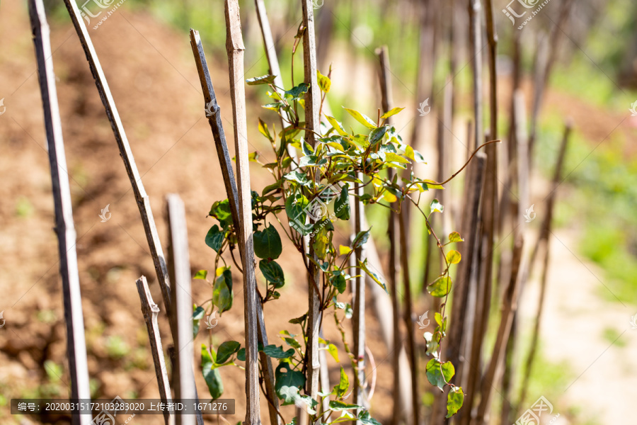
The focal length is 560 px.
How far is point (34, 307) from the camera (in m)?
1.411
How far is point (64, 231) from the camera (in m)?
0.572
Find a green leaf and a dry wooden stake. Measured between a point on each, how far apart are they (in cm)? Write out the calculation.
Green leaf: at (211, 374), depth ≈ 60.3 cm
Dry wooden stake: at (546, 263), depth ≈ 104.8 cm
Difference across the image ≈ 54.6 cm
Depth difference = 104.8 - 60.3 = 44.5 cm
Total distance = √(difference across the image² + depth difference²) = √(54.6² + 44.5²) = 70.4 cm
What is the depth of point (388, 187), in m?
0.572
